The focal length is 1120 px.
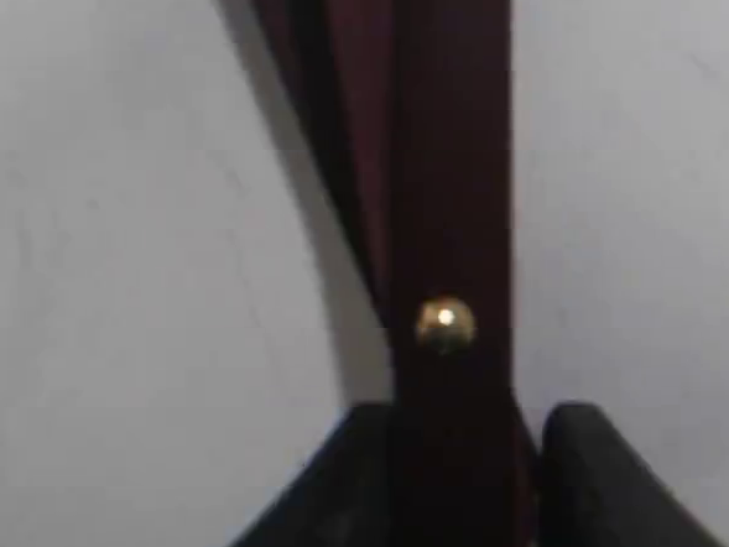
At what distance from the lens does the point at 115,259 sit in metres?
0.138

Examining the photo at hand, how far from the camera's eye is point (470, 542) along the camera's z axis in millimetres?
115

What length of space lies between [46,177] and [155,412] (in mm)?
31

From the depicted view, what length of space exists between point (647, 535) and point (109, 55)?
0.083 metres

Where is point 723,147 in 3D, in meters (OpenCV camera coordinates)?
(0.039, -0.014, 0.120)

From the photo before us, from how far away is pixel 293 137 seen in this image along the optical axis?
0.131 m

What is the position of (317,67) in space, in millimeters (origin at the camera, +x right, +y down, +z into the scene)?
(-5, -22, 123)

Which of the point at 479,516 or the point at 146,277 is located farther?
the point at 146,277

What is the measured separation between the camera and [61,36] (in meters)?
0.135

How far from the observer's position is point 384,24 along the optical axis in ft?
0.373

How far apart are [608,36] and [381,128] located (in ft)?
0.091

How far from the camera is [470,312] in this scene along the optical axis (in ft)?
0.355

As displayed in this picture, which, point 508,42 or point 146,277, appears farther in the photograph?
point 146,277

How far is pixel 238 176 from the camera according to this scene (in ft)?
0.435

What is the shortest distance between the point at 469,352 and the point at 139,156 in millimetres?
50

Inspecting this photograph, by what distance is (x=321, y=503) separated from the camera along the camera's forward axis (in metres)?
0.094

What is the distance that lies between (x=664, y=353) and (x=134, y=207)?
6.4 cm

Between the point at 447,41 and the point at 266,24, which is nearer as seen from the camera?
the point at 447,41

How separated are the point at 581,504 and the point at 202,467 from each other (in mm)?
59

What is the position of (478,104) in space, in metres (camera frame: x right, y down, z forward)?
(0.011, -0.016, 0.107)

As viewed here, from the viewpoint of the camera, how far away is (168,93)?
13.3cm
